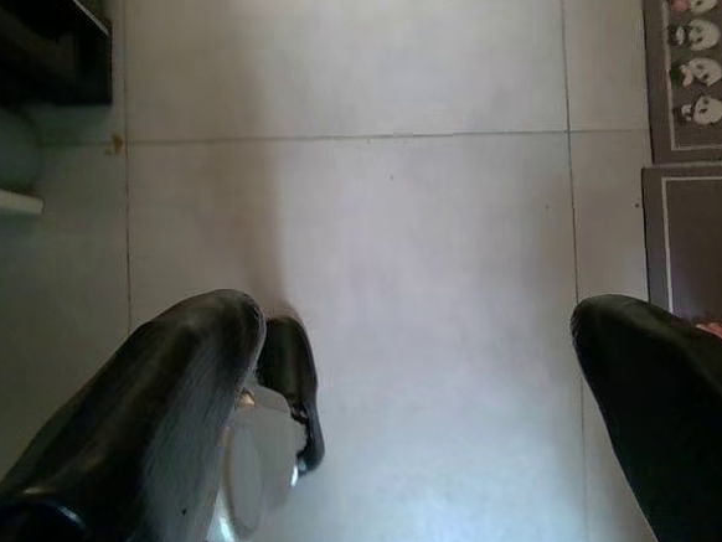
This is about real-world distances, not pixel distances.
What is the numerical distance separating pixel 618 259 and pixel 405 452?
0.387 m

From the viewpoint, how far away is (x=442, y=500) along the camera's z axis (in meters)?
0.663

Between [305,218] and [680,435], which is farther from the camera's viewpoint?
[305,218]

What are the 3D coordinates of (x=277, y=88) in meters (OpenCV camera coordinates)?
(-0.111, -0.240, 0.654)

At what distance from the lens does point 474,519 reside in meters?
0.665

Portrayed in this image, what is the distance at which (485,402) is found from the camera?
26.10 inches

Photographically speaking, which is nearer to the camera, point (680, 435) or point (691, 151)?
point (680, 435)

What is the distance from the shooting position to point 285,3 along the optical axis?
654 millimetres

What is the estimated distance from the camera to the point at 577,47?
0.662m

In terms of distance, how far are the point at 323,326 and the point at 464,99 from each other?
1.168ft

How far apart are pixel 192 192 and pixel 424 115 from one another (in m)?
0.322

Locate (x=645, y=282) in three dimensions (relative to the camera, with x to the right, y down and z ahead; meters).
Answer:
(0.387, 0.015, 0.667)

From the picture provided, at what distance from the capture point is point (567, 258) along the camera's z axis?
0.664 m

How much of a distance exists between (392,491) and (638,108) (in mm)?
613

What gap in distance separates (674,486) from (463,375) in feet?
1.993

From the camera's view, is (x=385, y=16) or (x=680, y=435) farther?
(x=385, y=16)

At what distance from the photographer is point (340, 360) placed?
65.6cm

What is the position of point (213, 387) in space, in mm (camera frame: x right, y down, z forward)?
(-24, 19, 80)

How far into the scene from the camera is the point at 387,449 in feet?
2.165

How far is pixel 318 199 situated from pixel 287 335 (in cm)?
18.1

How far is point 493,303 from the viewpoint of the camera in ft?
2.169
